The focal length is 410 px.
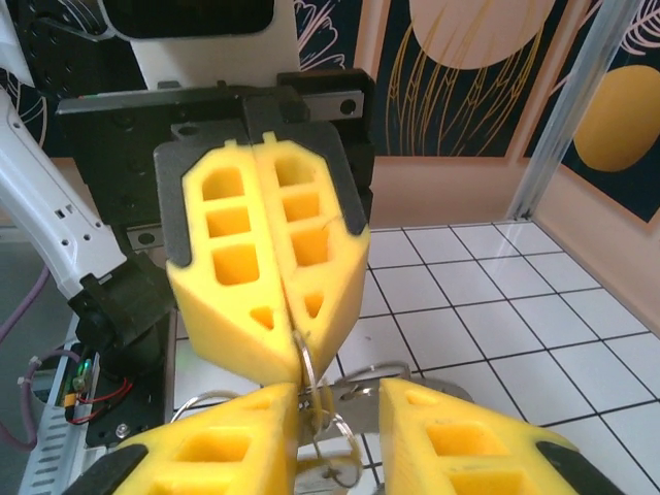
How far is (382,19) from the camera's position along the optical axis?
60.8 cm

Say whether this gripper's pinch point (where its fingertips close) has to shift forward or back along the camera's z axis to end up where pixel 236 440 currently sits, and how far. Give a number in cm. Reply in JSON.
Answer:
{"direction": "back", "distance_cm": 2.2}

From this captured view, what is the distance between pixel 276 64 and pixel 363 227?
74 millimetres

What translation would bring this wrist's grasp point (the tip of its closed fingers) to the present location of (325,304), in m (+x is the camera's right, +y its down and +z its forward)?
(-0.003, -0.022, 0.001)

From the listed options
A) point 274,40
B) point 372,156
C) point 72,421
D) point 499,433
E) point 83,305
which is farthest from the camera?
point 72,421

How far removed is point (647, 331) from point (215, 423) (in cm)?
76.5

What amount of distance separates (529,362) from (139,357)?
0.493 meters

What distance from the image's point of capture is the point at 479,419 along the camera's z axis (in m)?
0.070

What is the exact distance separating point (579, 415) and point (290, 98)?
0.548 m

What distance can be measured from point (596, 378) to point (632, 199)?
1.111 ft

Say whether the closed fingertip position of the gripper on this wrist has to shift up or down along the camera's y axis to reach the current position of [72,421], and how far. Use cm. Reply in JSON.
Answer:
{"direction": "down", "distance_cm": 13.9}

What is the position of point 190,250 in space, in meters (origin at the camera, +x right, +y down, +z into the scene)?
(-0.033, 0.000, 0.096)

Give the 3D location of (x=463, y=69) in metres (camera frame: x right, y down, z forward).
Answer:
(0.228, -0.311, 0.691)

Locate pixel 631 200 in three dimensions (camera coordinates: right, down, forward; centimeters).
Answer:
(51.9, -8.8, 69.3)

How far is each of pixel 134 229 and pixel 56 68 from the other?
13.5 centimetres

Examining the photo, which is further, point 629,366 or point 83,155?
point 629,366

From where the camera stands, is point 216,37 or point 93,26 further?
point 93,26

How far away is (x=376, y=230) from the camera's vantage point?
760 millimetres

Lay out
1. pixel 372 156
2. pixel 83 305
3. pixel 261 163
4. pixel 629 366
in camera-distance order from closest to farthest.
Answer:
pixel 261 163, pixel 372 156, pixel 83 305, pixel 629 366

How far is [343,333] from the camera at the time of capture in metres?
0.105

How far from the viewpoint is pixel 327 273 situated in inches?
3.86

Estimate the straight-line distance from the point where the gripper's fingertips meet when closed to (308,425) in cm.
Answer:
1.1

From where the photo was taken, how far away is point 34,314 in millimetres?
523

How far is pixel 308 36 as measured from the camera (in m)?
0.597

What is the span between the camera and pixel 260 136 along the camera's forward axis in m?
0.115

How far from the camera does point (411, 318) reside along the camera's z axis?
0.595 m

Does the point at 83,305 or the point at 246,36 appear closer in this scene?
the point at 246,36
